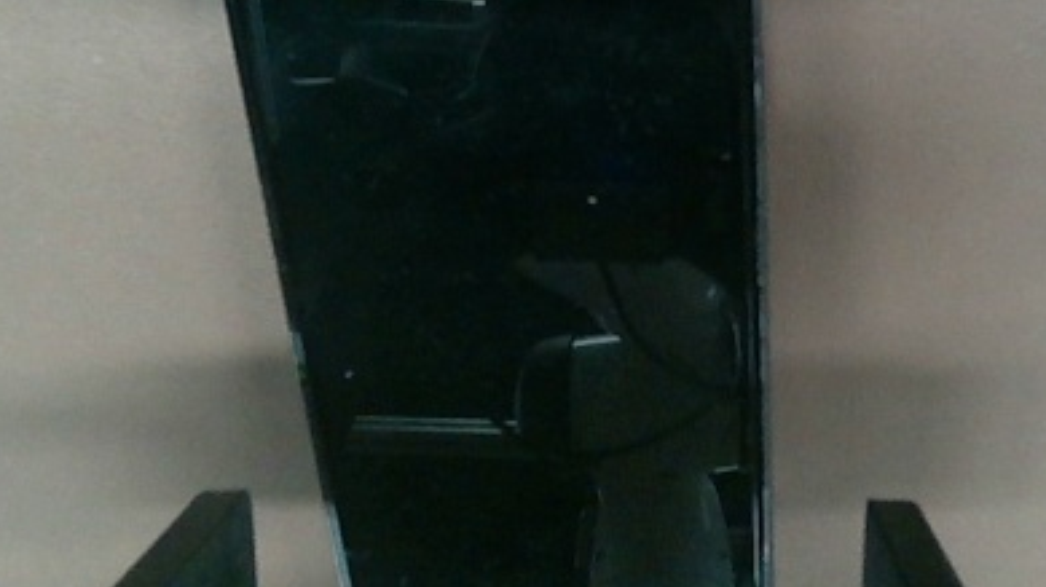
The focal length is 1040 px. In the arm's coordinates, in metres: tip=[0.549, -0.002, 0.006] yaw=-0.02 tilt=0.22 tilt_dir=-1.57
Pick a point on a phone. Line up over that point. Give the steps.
Phone: at (510, 301)
Where the gripper would land: (568, 523)
Error right in the picture: about -0.007 m
Error up in the picture: about 0.042 m
Picture right, in the arm's axes = (cos(yaw), sin(yaw)) = (cos(-0.02), sin(-0.02)) = (1.000, -0.020)
Picture up, in the arm's axes = (-sin(yaw), cos(yaw)) = (0.020, 1.000)
Move = error right * picture right + error up * picture up = -0.007 * (1.000, -0.020) + 0.042 * (0.020, 1.000) = (-0.006, 0.042) m
Goal = tip + move = (0.549, -0.002) + (-0.006, 0.042) = (0.543, 0.040) m
Distance to move = sqrt((-0.006)^2 + 0.042^2) = 0.042 m
Already lined up (within 0.02 m)? 0.042 >= 0.02, so no
